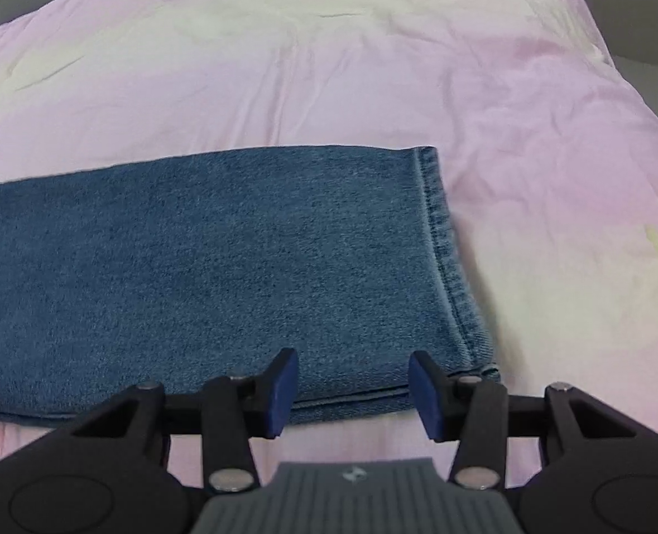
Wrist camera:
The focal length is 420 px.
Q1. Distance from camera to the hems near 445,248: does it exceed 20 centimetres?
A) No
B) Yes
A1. B) Yes

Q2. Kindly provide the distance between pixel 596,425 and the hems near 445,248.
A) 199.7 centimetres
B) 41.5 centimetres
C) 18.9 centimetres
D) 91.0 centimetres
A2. C) 18.9 centimetres

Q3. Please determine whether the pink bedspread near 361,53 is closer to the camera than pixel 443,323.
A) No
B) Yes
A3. A) No

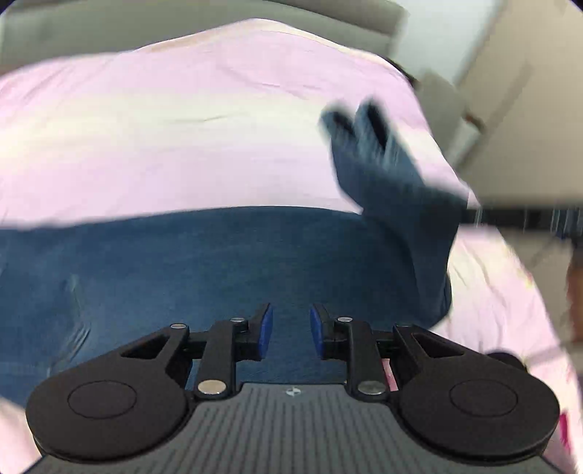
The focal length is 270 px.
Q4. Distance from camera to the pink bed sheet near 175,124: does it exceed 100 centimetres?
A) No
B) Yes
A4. A) No

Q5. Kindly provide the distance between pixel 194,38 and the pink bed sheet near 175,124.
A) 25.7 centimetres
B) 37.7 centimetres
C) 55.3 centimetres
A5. C) 55.3 centimetres

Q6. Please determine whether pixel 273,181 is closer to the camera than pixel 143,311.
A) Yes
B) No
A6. B) No

